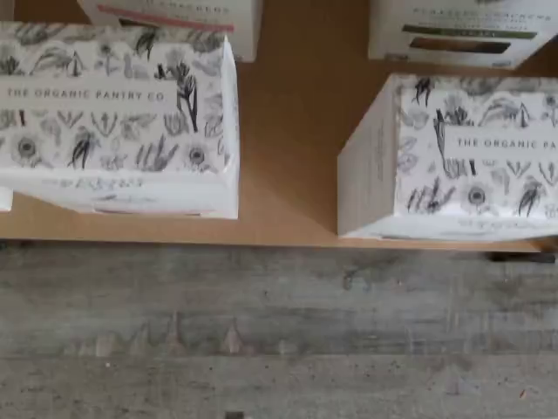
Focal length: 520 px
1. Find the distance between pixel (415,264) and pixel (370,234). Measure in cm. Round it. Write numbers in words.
fifteen centimetres
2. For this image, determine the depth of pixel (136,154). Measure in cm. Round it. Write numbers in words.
twenty-three centimetres
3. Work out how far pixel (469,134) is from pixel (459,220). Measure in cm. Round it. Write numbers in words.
four centimetres
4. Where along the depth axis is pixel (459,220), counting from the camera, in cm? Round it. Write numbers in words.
twenty-four centimetres
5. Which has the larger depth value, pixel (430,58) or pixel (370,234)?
pixel (430,58)
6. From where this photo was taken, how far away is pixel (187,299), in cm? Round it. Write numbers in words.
forty-seven centimetres
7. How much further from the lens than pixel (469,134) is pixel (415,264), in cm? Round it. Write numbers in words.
twenty-five centimetres
